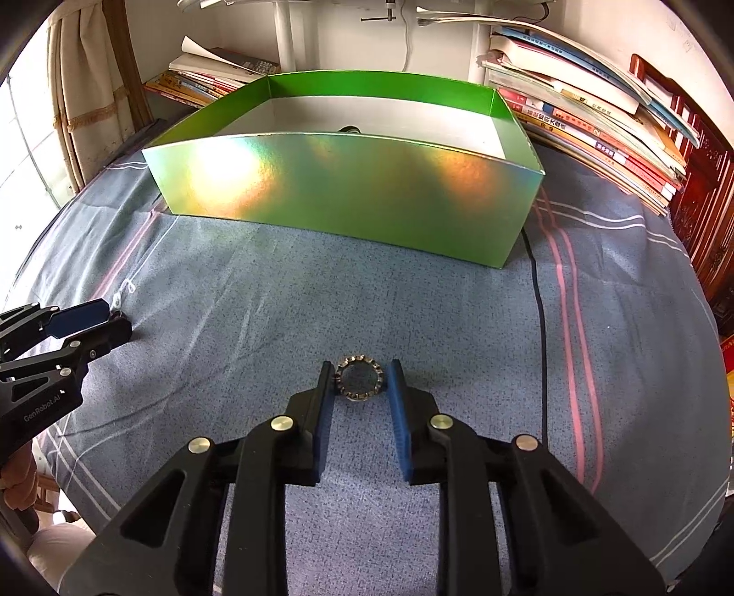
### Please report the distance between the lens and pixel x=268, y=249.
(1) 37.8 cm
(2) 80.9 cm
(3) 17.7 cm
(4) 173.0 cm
(3) 17.7 cm

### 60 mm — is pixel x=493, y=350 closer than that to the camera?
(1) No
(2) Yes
(1) No

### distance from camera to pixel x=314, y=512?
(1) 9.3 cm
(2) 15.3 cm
(1) 9.3 cm

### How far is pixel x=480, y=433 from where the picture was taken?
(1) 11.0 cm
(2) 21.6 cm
(1) 11.0 cm

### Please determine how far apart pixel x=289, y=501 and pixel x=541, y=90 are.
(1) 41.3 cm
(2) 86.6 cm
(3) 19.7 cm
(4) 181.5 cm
(1) 41.3 cm

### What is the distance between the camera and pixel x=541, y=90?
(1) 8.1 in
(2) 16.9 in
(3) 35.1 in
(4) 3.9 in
(1) 8.1 in

